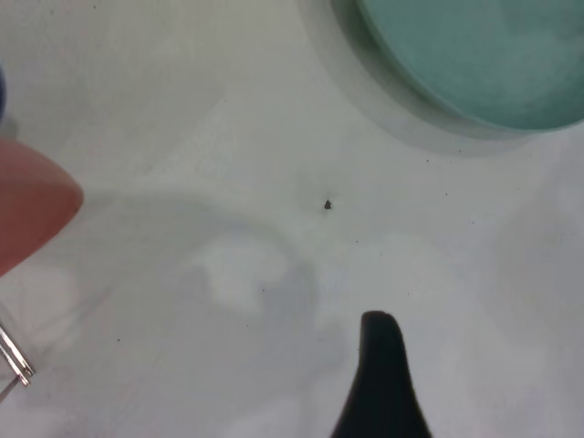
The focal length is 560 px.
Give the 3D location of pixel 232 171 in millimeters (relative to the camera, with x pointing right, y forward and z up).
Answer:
(-33, 278, 27)

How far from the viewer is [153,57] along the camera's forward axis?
0.267m

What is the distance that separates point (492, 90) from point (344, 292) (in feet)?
0.468

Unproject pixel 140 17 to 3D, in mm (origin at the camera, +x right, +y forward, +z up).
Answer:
(-74, 265, 98)

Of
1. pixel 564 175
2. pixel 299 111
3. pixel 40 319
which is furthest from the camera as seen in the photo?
pixel 564 175

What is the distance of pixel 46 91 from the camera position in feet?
0.825

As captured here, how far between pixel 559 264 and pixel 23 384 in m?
0.298

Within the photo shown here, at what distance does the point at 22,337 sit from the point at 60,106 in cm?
10.3

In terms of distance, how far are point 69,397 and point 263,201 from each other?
0.413 feet

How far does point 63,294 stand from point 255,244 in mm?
91

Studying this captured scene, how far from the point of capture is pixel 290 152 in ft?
0.946

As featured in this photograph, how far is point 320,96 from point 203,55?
0.207 ft

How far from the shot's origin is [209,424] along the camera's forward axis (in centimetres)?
26.9

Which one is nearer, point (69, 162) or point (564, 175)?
point (69, 162)

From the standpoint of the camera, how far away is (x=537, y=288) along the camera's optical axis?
337 mm

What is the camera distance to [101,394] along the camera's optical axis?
25.4 centimetres

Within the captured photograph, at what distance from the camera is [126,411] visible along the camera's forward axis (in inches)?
10.14

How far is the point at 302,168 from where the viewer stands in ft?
0.952

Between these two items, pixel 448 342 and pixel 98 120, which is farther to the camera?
pixel 448 342

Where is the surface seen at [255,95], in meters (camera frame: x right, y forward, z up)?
(-0.022, 0.283, 0.066)

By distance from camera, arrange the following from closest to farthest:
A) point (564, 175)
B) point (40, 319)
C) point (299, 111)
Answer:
point (40, 319)
point (299, 111)
point (564, 175)

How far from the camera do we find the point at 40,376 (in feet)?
0.808

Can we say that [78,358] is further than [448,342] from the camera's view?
No
